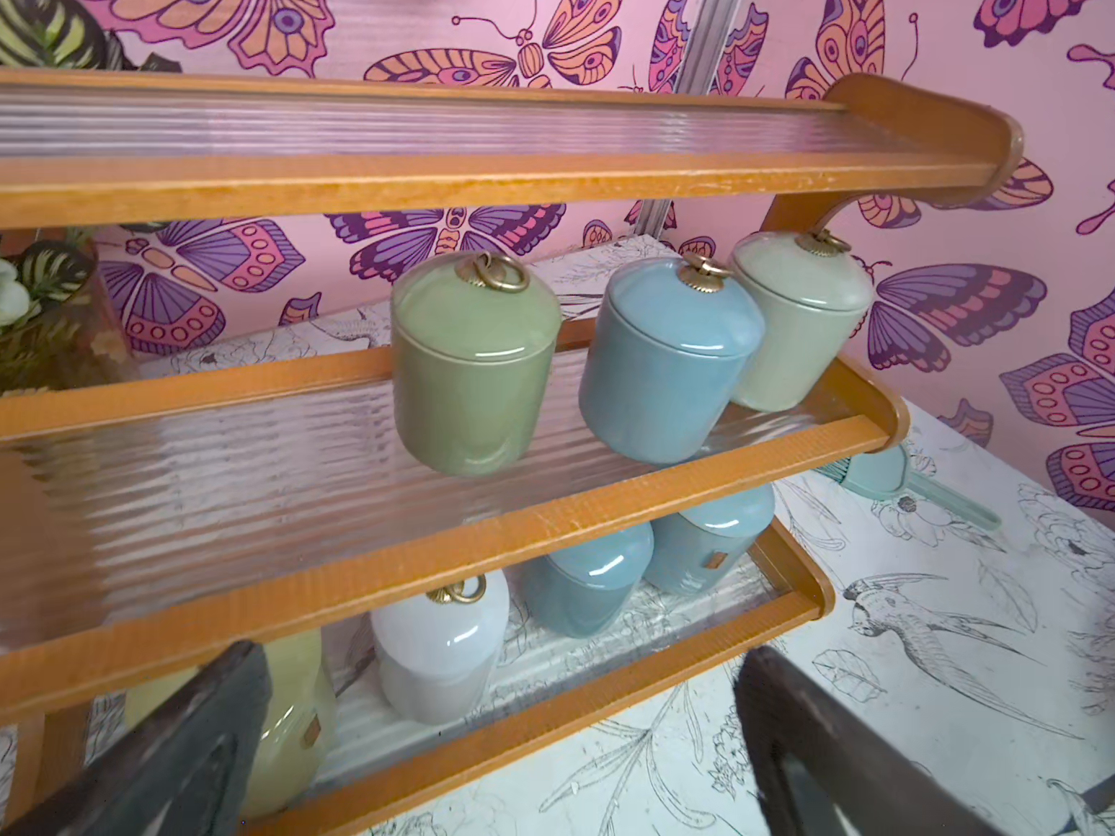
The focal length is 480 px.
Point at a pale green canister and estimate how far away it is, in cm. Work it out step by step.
Pixel: (803, 325)
Opposite edges: (801, 234), (803, 398)
Apparent size = sqrt((803 - 801)**2 + (398 - 234)**2) = 164 px
Physical size ~ 9.0 cm
Distance from the camera = focal length * physical size / apparent size = 480 * 9.0 / 164 = 26.3 cm
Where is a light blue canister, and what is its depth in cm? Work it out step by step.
Pixel: (669, 363)
Opposite edges: (626, 456), (694, 289)
Apparent size = sqrt((694 - 626)**2 + (456 - 289)**2) = 180 px
Physical size ~ 8.6 cm
Distance from the camera = focal length * physical size / apparent size = 480 * 8.6 / 180 = 22.9 cm
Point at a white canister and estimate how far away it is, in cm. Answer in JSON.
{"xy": [440, 654], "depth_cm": 24.2}
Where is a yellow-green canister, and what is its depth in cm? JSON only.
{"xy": [292, 723], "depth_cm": 21.1}
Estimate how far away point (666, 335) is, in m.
0.214
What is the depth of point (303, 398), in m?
0.267
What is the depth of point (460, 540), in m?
0.210
